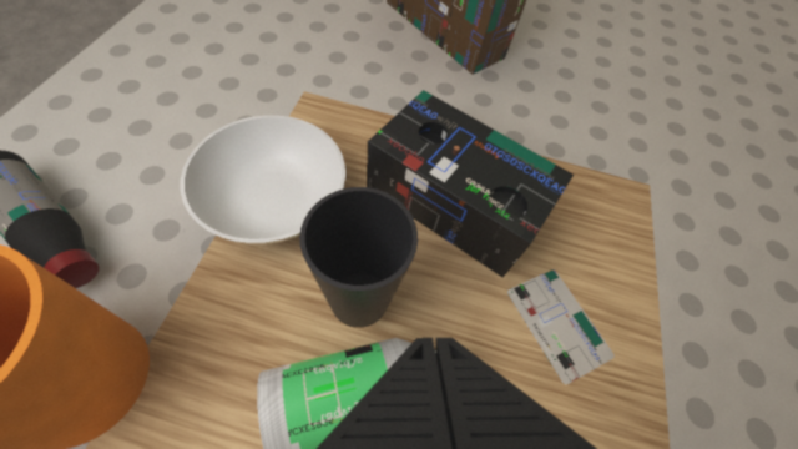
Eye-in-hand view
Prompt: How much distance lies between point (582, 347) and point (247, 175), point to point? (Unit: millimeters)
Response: 340 mm

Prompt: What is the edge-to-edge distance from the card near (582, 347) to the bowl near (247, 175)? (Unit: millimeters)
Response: 169 mm

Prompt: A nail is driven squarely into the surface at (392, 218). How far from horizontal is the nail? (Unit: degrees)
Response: 5°

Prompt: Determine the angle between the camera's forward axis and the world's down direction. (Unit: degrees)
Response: 31°

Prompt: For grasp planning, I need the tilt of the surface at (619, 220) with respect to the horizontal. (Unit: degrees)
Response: 0°

